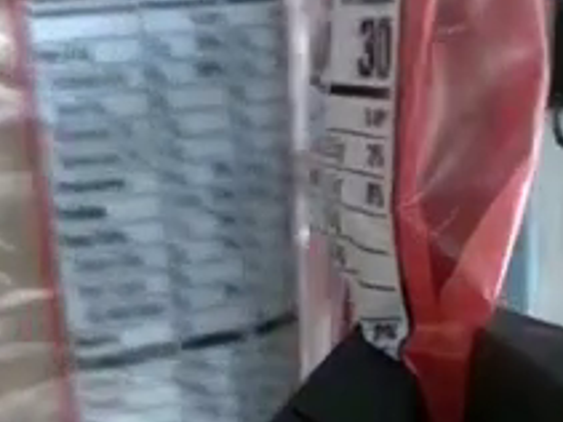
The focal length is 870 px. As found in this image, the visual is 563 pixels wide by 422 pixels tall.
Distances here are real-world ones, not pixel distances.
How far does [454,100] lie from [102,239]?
2.37 inches

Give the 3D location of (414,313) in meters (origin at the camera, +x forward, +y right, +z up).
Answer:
(0.088, 0.014, -0.010)

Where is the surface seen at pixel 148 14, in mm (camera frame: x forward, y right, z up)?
(121, -18, 27)

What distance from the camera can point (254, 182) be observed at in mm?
131

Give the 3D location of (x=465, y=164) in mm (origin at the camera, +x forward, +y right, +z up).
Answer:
(87, 19, 5)

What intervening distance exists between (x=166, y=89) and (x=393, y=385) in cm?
6.2

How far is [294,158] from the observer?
0.132 meters

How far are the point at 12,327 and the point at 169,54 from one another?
0.045 m

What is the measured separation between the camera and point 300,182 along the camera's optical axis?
13.3 cm

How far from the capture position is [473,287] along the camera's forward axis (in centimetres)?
8.8

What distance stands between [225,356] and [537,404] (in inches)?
2.86

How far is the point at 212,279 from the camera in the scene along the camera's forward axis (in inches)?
5.19

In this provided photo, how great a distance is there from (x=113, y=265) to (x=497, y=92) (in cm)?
6.4

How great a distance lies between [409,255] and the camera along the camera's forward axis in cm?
8.8

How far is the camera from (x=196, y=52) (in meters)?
0.124

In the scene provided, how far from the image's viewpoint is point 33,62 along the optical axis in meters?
0.118

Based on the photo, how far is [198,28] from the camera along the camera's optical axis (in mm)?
123
